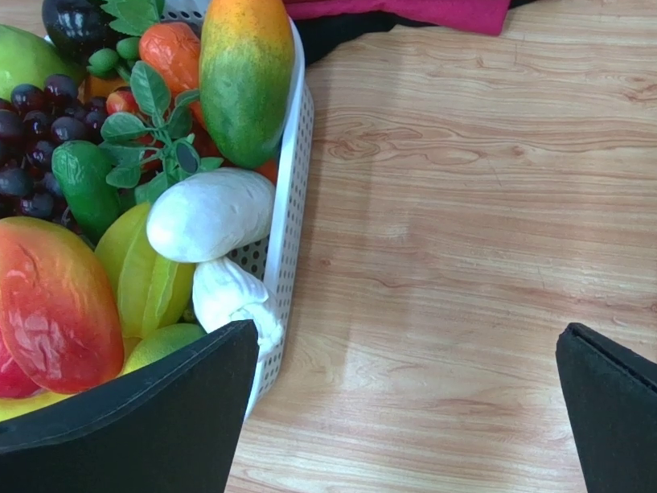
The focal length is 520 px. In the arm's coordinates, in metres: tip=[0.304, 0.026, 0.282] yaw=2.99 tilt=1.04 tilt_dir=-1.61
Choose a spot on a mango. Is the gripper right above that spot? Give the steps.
Mango: pixel (53, 289)
Where the gripper would land: (473, 344)
Offset right in the image ~ -0.226 m
Offset up in the image ~ 0.030 m
Image right, in the arm's axes = (cos(yaw), sin(yaw)) = (cos(2.99), sin(2.99)) = (-0.989, 0.151)
Image up, in the arm's axes = (-sin(yaw), cos(yaw)) = (-0.151, -0.989)
Move = offset right * image right + offset up * image up = -0.226 * (-0.989, 0.151) + 0.030 * (-0.151, -0.989) = (0.219, -0.064) m
Goal = tip + move = (0.304, 0.026) + (0.219, -0.064) = (0.523, -0.038) m
Length of the move = sqrt(0.219**2 + (-0.064)**2) = 0.228 m
Lined up (within 0.02 m)? 0.228 >= 0.02, so no
